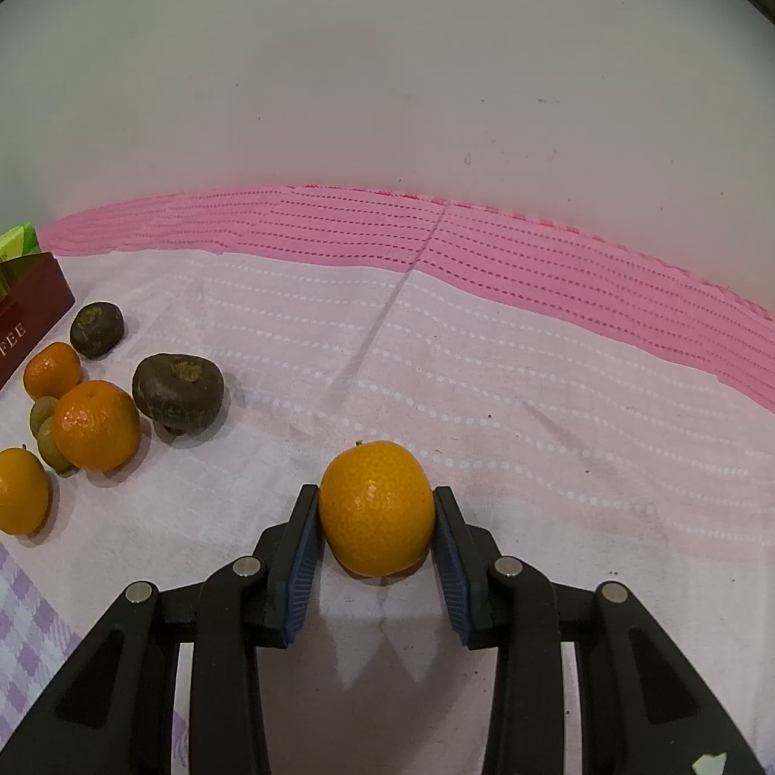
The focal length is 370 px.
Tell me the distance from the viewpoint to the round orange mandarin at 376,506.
It's about 9.6 cm away.
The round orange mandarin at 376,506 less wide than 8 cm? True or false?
True
